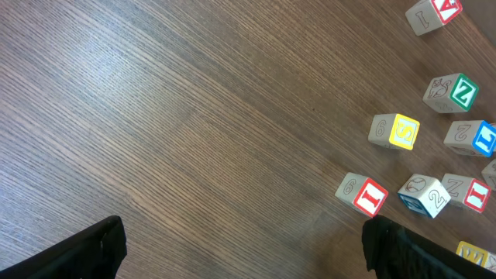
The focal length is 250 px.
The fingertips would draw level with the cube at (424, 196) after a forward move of 13.1 cm.
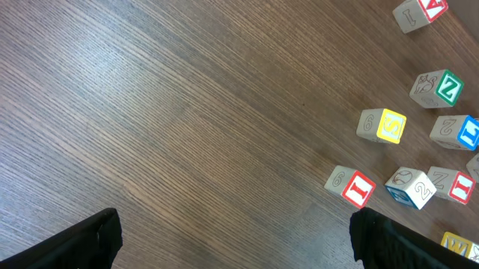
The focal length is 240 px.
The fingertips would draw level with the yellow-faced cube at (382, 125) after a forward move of 14.9 cm.
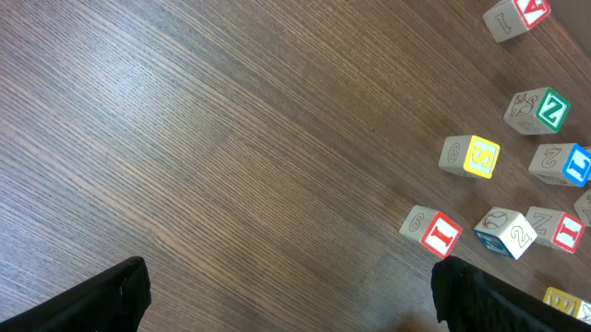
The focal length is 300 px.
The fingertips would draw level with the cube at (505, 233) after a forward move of 13.1 cm.
